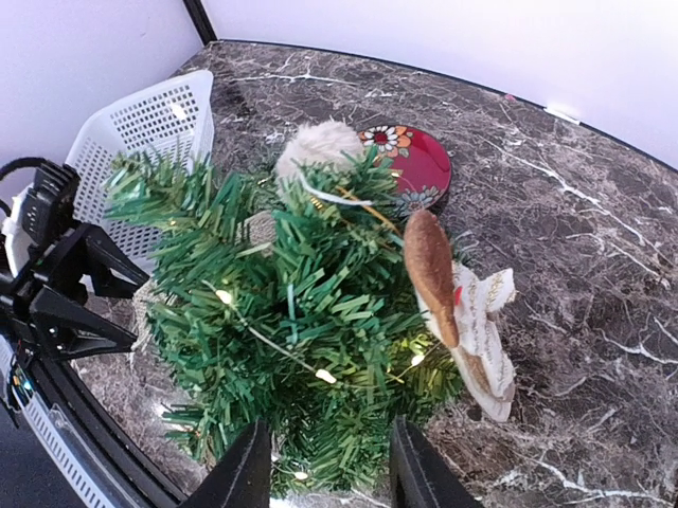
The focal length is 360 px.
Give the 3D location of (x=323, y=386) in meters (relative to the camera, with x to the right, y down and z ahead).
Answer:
(-0.002, 0.055, 0.145)

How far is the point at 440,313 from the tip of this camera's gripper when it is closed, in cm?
6.2

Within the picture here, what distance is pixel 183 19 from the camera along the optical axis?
0.726m

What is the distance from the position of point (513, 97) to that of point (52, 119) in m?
0.878

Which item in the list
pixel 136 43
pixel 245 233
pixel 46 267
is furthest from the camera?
pixel 136 43

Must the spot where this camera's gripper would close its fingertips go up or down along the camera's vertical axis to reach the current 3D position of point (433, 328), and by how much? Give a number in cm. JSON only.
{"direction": "up", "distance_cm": 2.4}

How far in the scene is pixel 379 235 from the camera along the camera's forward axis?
0.468 ft

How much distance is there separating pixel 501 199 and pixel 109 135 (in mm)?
640

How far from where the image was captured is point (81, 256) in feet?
0.806

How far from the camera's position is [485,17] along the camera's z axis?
436 mm

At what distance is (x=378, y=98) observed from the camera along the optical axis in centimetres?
54.1

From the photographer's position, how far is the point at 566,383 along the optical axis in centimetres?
30.5

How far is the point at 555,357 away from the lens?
0.321 m

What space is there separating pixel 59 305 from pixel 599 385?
1.602 feet

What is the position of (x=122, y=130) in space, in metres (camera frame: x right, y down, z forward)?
(-0.370, -0.222, 0.552)

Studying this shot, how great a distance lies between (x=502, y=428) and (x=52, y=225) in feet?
1.354

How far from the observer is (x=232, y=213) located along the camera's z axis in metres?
0.149

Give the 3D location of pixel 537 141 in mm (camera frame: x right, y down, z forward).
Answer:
(303, -165, 452)

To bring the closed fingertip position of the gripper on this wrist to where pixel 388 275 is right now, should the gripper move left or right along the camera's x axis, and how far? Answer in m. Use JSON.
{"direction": "right", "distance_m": 0.023}

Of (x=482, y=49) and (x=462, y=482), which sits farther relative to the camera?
(x=482, y=49)

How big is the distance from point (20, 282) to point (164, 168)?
0.176 metres

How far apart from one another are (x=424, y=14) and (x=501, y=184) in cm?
31.6

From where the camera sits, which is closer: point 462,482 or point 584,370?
point 462,482

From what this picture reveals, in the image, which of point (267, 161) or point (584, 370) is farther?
point (267, 161)

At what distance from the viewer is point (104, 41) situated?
58.5 centimetres

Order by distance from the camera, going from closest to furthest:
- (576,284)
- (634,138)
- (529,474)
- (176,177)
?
(176,177)
(529,474)
(576,284)
(634,138)

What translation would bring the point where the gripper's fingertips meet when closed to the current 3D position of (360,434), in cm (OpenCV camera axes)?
(1.4, 3.1, 6.0)
